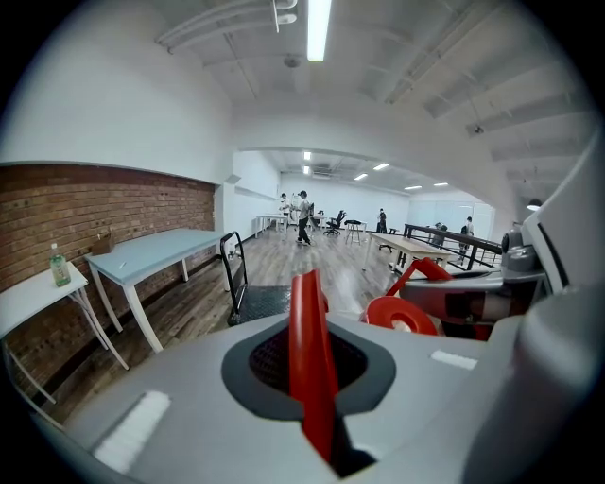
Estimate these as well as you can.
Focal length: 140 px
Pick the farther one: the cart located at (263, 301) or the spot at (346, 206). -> spot at (346, 206)
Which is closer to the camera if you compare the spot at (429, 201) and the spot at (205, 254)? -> spot at (205, 254)
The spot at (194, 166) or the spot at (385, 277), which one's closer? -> spot at (194, 166)
